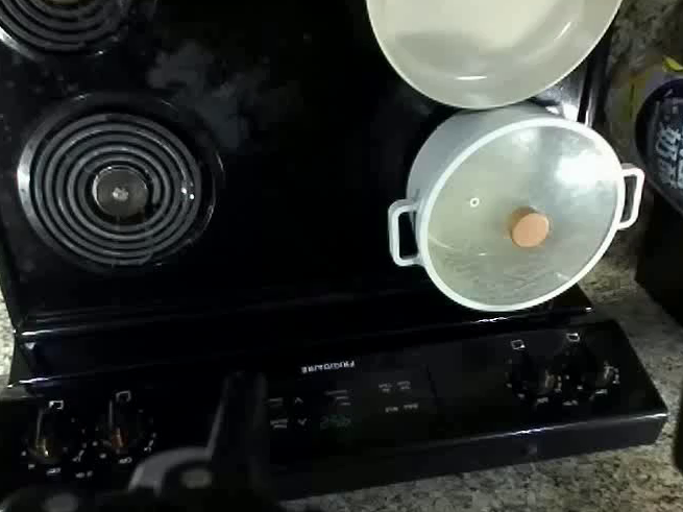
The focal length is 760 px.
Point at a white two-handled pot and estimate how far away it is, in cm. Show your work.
Pixel: (520, 203)
Edges: (454, 300), (568, 121)
Size in the image = sqrt((568 - 454)^2 + (300 - 121)^2) = 212 px
True size: about 22.6 cm
Depth = focal length * true size / size in the image = 760 * 22.6 / 212 = 81.0 cm
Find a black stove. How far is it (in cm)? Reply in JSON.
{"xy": [191, 123], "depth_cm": 83.1}
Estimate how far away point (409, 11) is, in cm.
79.4
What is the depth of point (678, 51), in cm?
96.6
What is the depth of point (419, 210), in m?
0.81
